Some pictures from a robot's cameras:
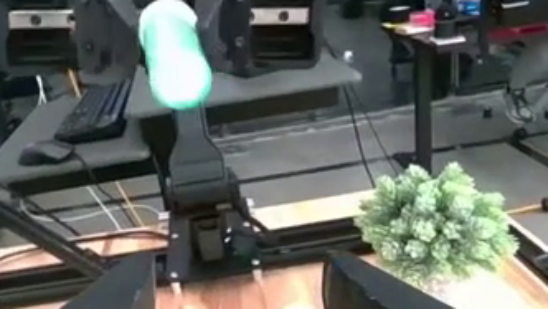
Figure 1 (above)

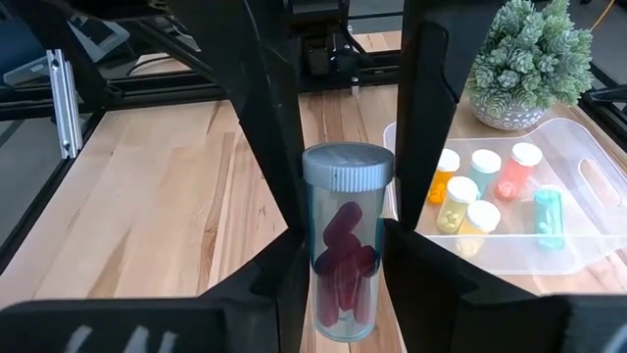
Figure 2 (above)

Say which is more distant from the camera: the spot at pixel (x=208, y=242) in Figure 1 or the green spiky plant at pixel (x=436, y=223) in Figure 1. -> spot at pixel (x=208, y=242) in Figure 1
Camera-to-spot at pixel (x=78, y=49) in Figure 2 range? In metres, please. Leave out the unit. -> 0.45
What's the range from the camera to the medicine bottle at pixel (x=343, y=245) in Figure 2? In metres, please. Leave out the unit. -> 0.09
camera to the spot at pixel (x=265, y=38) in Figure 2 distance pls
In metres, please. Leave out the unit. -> 0.08
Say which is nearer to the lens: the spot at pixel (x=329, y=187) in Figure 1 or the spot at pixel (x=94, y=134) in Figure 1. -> spot at pixel (x=94, y=134) in Figure 1
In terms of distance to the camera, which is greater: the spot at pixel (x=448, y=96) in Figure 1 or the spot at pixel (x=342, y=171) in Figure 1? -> spot at pixel (x=448, y=96) in Figure 1
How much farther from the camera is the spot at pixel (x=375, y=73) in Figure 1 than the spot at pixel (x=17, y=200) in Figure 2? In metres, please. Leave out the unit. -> 3.36
